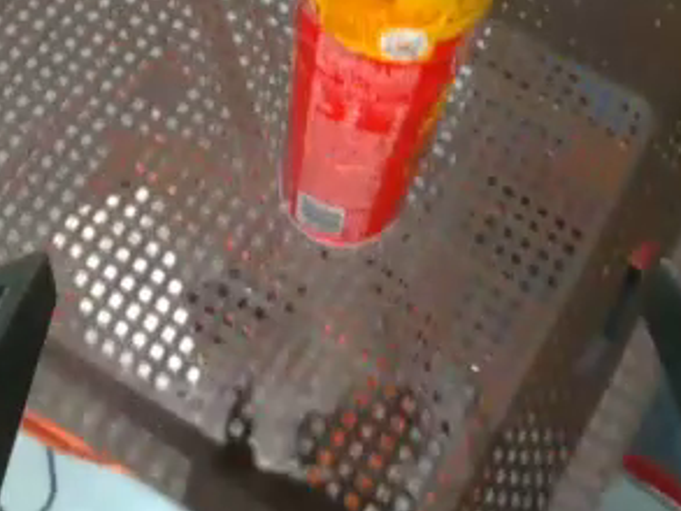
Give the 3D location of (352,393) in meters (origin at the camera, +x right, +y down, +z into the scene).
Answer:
(0.006, 0.072, 0.393)

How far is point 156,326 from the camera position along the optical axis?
1.305ft

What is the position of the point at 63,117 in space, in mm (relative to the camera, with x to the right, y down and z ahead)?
(-156, -78, 428)

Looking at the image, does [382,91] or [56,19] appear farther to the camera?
[56,19]

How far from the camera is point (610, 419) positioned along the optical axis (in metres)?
0.324

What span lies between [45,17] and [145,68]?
0.067m

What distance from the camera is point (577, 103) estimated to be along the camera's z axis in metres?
0.457

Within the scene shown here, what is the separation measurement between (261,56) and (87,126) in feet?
0.351

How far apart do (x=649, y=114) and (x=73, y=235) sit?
1.086 ft

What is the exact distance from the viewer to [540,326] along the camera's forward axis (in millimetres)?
411

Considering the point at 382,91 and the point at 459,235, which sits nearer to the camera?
the point at 382,91

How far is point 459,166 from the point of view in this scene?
0.438m

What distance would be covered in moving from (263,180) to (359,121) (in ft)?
0.473

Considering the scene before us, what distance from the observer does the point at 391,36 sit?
245 mm

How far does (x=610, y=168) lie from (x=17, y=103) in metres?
0.335

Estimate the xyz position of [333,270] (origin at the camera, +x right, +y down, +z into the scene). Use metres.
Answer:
(-0.004, 0.009, 0.415)

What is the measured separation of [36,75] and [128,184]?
0.283ft

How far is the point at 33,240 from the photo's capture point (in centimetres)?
40.5

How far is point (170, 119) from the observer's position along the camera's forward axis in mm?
434

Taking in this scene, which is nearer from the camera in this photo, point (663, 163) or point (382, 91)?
point (382, 91)

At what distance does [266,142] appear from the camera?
17.10 inches
